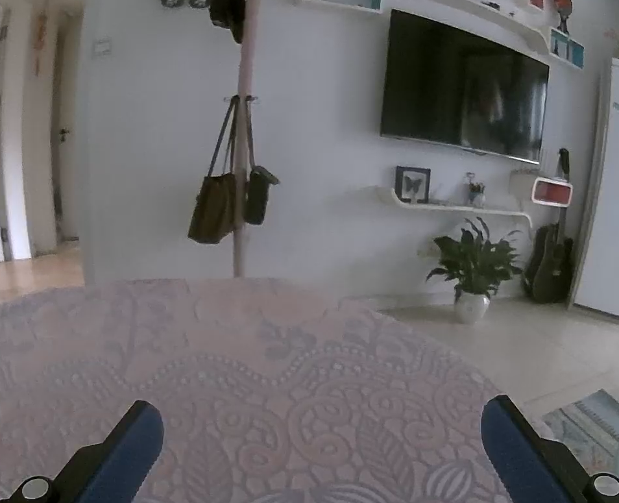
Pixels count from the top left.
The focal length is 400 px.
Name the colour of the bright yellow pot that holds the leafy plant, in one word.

White

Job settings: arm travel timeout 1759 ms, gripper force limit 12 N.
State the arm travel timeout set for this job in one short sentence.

The arm travel timeout is 1759 ms.

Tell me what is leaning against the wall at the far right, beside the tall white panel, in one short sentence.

It is a dark guitar.

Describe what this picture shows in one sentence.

A gripper's two dark fingers reach over a pink and grey patterned surface in a room with a wall-mounted TV, shelves, a potted plant, a guitar and bags hanging from a pole.

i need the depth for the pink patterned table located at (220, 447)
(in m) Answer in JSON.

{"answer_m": 0.21}

